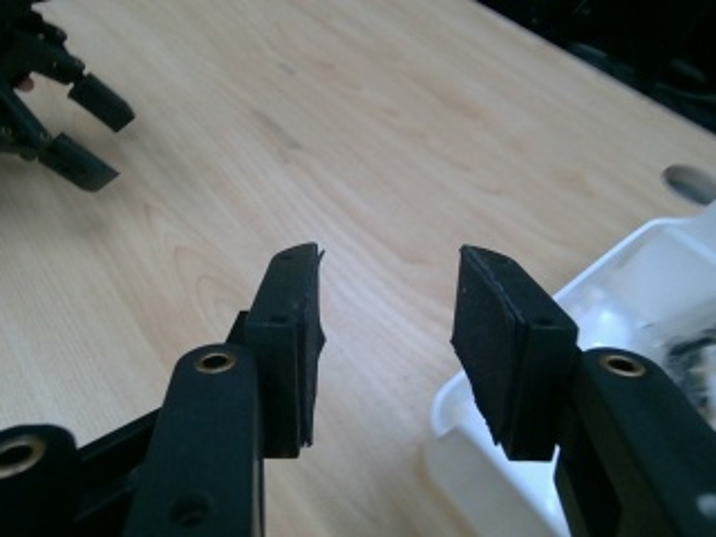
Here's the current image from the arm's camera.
Query: Need to know if pixel x=303, y=477 is further from the camera than pixel x=48, y=95. Format: JSON
Result: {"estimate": false}
Query: Nearer to camera: pixel x=513, y=426, or pixel x=629, y=184? Format: JSON
Result: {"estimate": "pixel x=513, y=426"}
Query: Give me the depth of pixel x=448, y=83. Use centimetres. Format: JSON
Result: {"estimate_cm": 46.4}
Query: What is the distance between pixel x=330, y=54 and pixel x=303, y=477, measured point to point? Use centimetres. Format: JSON
Result: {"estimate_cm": 39.0}
Query: distance camera pixel x=330, y=54
Use centimetres. Format: JSON
Result: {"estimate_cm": 47.4}
Query: Give the depth of pixel x=506, y=186 relative to the camera. Use centimetres. Format: JSON
Result: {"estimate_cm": 38.4}
Query: How far is it from pixel x=629, y=184 over to pixel x=513, y=426? Use centimetres. Format: JSON
Result: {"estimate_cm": 38.9}
